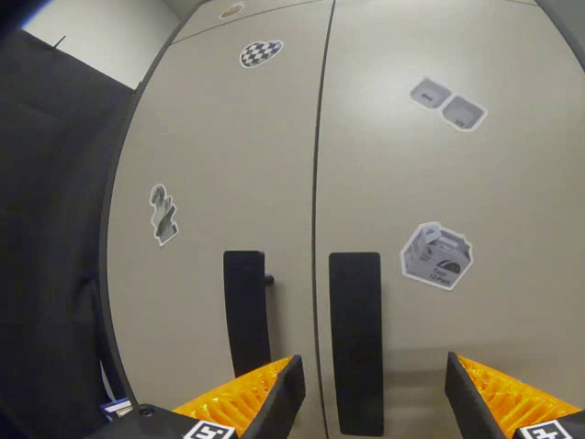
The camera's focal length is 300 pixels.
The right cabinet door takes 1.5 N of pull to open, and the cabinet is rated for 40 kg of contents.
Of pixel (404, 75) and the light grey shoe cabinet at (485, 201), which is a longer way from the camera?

pixel (404, 75)

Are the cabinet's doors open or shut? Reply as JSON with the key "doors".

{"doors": "shut"}

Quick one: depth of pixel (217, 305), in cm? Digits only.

22.7

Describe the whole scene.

A pale beige or grey cabinet with two doors side by side fills most of the view, with a long black handle on each door and several stickers on the surface. Two gripper fingers with orange ribbed pads reach in from the bottom edge. Dark fabric hangs on the left, with a pale wall above it.

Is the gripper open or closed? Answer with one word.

Open

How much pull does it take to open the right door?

1.5 N of pull

